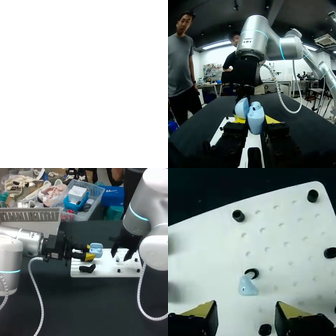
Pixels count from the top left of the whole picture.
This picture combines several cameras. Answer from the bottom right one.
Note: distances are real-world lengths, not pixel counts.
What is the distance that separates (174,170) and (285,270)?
21.9cm

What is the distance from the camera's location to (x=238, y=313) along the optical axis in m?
0.16

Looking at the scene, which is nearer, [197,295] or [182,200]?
[197,295]

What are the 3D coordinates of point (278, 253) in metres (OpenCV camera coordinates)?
(0.027, 0.001, 0.156)

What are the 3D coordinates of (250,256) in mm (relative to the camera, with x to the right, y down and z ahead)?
(-2, 5, 162)

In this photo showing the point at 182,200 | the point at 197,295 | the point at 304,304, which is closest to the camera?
the point at 304,304

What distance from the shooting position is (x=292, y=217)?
156 mm

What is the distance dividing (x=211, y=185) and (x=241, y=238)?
86mm

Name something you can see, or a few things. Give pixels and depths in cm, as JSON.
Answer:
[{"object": "earbud", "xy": [247, 286], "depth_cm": 12.7}, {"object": "board", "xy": [292, 243], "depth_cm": 15.4}]

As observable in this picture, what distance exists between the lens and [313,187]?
153 millimetres

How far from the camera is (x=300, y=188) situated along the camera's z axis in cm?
15.6

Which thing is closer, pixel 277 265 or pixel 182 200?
pixel 277 265

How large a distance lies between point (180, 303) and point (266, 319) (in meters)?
0.10

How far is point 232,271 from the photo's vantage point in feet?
0.54

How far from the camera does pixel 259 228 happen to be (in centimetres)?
16.2

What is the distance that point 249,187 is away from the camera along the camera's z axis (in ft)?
0.58

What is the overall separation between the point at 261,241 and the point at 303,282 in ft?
0.20

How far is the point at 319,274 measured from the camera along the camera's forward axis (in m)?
0.15
